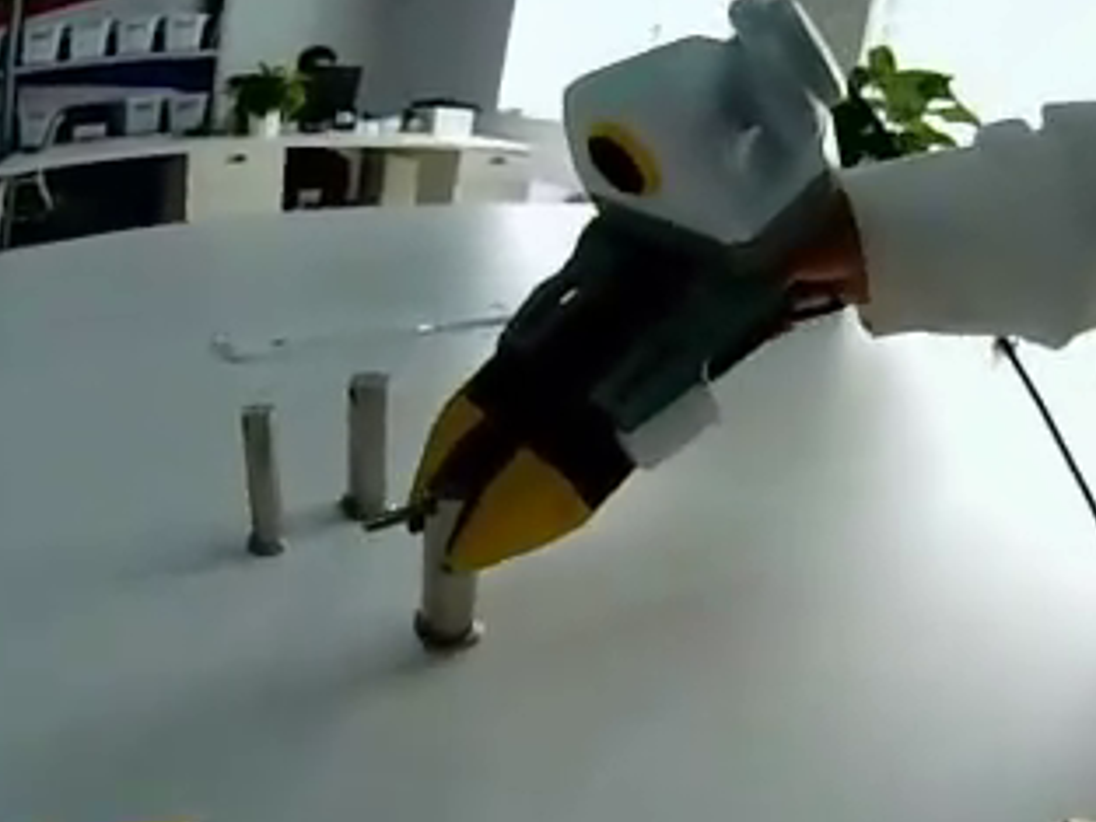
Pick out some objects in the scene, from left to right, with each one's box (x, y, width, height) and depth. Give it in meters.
- white storage bin: [63, 14, 49, 49]; 3.183 m
- white storage bin: [161, 10, 49, 42]; 3.621 m
- white cabinet: [186, 140, 98, 80]; 2.410 m
- green potted plant: [228, 63, 77, 73]; 2.671 m
- green potted plant: [833, 45, 147, 123]; 0.786 m

